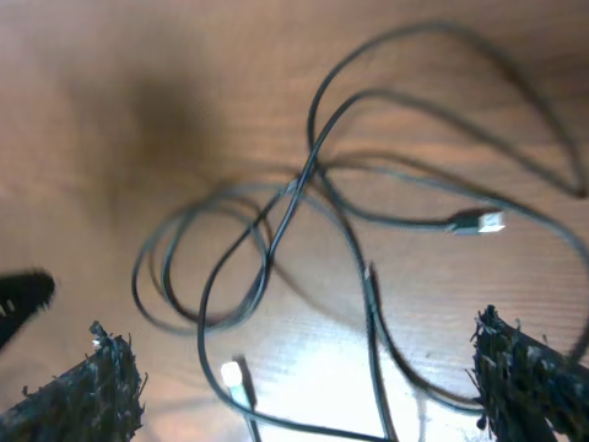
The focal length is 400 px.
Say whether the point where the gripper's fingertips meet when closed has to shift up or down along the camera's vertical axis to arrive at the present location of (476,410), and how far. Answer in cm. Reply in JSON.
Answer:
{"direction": "down", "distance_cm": 9.6}

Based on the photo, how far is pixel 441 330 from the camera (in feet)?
0.925

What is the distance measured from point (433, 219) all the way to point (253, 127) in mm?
168

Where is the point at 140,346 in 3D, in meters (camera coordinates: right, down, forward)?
(-0.144, 0.118, 0.371)

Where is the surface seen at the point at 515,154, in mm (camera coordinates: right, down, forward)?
(153, -46, 273)

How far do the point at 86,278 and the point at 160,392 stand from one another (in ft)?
0.449

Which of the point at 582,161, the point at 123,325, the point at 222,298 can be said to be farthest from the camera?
the point at 123,325

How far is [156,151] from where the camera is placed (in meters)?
0.379

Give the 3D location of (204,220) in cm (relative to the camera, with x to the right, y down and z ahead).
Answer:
(-8.1, 0.0, 35.6)

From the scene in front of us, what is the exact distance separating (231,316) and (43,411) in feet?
0.925

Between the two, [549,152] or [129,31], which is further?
[129,31]

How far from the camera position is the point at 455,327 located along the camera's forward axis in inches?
10.98

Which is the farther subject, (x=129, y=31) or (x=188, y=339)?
(x=129, y=31)

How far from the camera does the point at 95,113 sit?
409 mm

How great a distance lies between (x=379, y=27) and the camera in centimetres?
31.1

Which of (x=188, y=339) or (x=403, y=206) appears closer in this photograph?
(x=403, y=206)

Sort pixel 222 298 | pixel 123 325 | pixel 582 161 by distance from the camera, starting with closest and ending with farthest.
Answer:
pixel 582 161
pixel 222 298
pixel 123 325

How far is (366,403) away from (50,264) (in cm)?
34.6

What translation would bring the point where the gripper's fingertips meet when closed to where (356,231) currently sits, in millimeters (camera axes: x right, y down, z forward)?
(48, -26, 213)

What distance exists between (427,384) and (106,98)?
395 mm

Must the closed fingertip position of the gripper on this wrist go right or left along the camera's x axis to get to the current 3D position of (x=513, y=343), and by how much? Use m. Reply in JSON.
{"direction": "right", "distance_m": 0.044}

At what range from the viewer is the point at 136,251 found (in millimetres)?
379

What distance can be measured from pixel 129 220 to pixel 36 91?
0.203m

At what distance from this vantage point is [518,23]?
10.91 inches

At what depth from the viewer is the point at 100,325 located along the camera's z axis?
384 millimetres

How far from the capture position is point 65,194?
41.6 centimetres

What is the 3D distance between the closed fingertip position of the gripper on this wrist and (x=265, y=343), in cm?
24.4
